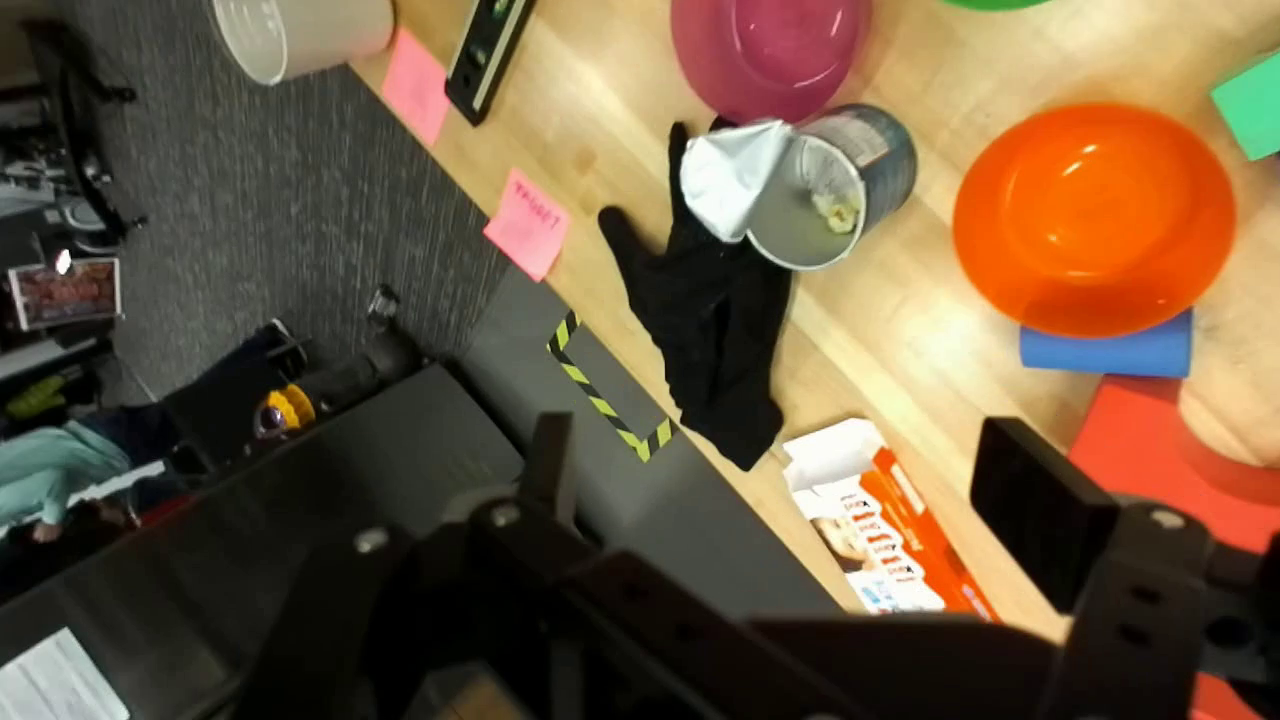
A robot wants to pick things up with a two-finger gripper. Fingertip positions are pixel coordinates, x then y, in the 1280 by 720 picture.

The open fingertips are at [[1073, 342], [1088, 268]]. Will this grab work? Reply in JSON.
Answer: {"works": true}

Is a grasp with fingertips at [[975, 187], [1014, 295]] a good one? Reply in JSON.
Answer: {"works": false, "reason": "too_narrow"}

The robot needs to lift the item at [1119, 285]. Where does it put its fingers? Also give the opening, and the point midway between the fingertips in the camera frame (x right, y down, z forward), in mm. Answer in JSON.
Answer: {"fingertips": [[1163, 248], [1236, 279]], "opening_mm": 34, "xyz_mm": [276, -48, 362]}

